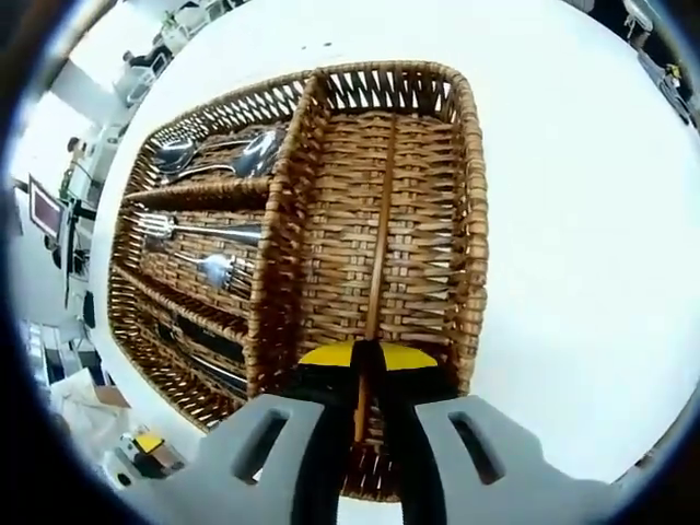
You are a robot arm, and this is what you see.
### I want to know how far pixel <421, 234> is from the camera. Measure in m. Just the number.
0.128

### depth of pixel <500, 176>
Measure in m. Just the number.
0.135

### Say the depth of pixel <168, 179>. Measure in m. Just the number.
0.185

